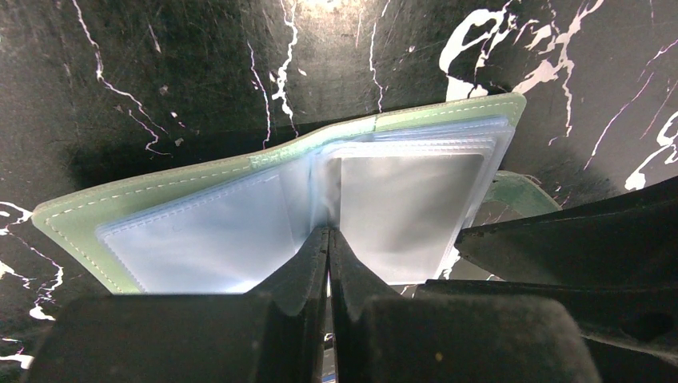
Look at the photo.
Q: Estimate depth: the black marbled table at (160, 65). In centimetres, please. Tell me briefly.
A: The depth is 8.4 centimetres.
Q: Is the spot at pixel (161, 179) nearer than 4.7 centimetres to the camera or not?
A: no
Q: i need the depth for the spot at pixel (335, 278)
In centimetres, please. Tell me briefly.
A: That's 9.4 centimetres.
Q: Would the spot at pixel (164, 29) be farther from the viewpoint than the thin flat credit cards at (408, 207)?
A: no
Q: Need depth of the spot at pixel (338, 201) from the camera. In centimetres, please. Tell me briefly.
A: About 12.9 centimetres from the camera.
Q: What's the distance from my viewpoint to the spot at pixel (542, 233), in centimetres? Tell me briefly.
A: Close to 13.3 centimetres.
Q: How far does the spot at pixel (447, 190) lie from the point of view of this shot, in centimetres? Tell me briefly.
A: It's roughly 13.2 centimetres from the lens.
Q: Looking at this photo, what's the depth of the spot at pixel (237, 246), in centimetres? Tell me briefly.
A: The camera is 11.9 centimetres from the spot at pixel (237, 246).
